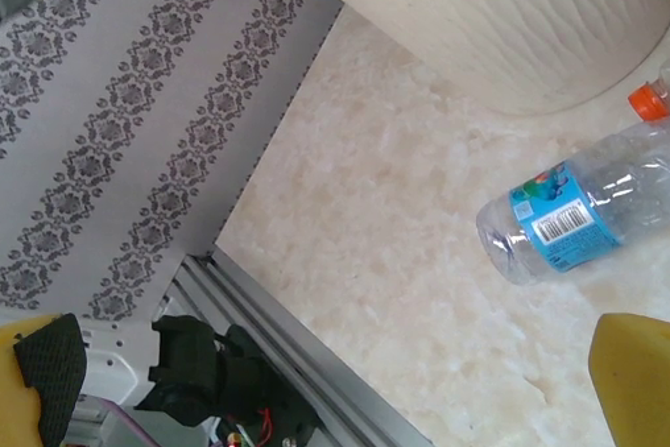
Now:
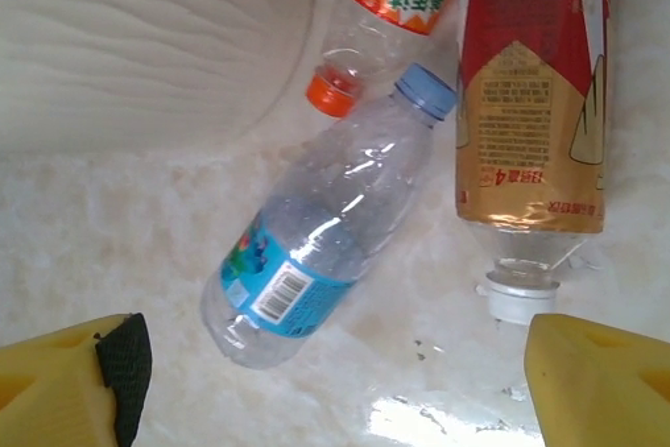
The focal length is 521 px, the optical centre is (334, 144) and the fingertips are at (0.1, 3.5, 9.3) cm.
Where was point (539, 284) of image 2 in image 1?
out of view
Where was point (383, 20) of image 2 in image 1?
out of view
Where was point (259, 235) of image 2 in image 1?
[560, 175]
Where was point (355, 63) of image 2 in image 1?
out of view
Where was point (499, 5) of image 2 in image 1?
out of view
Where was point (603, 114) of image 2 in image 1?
out of view
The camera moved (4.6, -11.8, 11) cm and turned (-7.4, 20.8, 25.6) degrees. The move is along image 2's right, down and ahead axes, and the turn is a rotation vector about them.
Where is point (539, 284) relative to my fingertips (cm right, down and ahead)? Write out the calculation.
Match in image 1: out of view, so can't triangulate
Depth ≈ 23.0 cm
Right of the camera ≈ 9.2 cm
Down from the camera ≈ 6.2 cm
From the fingertips = (right, down, depth) − fingertips = (9.2, 6.2, 23.0) − (0.1, 3.5, 9.3) = (9.1, 2.7, 13.7) cm
Would the fingertips close on that exact spot? no
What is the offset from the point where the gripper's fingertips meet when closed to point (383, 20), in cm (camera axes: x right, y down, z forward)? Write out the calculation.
Match in image 1: out of view, so can't triangulate
Depth ≈ 27.1 cm
Right of the camera = (x − centre x) × depth ÷ focal length = (383 − 334) × 27.1 ÷ 521 = 2.5 cm
Down from the camera = (y − centre y) × depth ÷ focal length = (20 − 144) × 27.1 ÷ 521 = -6.4 cm
From the fingertips = (right, down, depth) − fingertips = (2.5, -6.4, 27.1) − (0.1, 3.5, 9.3) = (2.4, -9.9, 17.8) cm
Would the fingertips close on that exact spot? no
